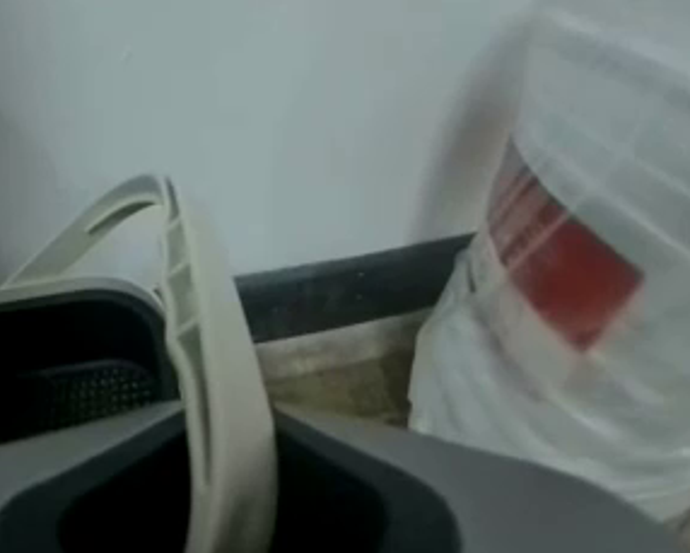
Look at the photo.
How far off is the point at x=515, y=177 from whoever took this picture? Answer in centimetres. 21.1
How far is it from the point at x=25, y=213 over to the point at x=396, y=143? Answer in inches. 11.8
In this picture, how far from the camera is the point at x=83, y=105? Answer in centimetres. 16.9
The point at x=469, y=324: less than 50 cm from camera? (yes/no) Yes
